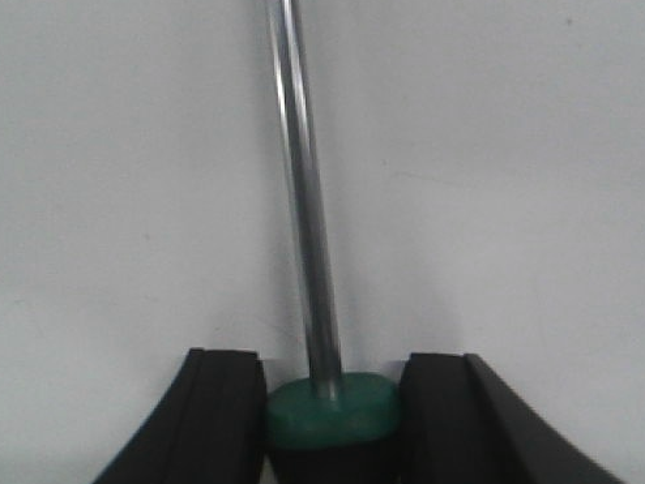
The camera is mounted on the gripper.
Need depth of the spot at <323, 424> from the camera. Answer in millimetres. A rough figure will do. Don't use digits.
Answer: one hundred three millimetres
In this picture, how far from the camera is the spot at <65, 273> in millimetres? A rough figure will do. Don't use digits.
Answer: one hundred eighteen millimetres
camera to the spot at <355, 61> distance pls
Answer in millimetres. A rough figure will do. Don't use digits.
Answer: one hundred thirteen millimetres
